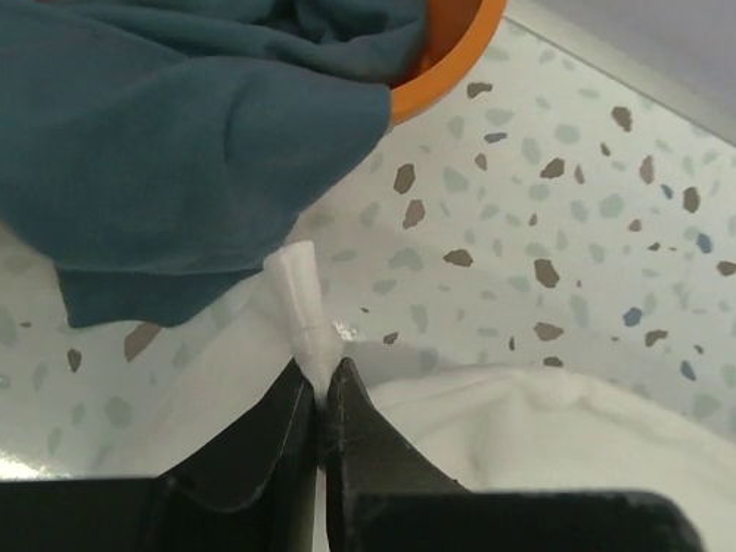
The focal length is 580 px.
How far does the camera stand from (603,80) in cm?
40.3

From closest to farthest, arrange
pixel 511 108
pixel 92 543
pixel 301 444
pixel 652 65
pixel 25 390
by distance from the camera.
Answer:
pixel 92 543 < pixel 301 444 < pixel 25 390 < pixel 511 108 < pixel 652 65

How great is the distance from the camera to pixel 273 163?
178 mm

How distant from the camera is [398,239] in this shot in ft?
1.170

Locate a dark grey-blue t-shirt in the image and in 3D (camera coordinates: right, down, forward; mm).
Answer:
(140, 136), at (-62, -38, 154)

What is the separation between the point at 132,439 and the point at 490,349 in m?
0.218

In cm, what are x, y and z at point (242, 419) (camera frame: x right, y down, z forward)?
(-2.2, 2.5, 9.9)

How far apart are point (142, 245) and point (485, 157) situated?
25.3 centimetres

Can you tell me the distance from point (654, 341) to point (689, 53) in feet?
0.672

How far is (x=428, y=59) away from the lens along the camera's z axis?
239 mm

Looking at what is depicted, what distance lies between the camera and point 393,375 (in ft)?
1.144

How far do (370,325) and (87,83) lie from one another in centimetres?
22.7

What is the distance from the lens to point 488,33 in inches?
7.53

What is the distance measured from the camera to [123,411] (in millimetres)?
310

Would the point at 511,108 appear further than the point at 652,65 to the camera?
No

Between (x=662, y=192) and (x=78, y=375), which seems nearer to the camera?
(x=78, y=375)

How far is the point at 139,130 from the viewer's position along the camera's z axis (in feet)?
0.502

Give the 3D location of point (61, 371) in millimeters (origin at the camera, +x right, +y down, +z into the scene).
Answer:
(-165, 51, 304)
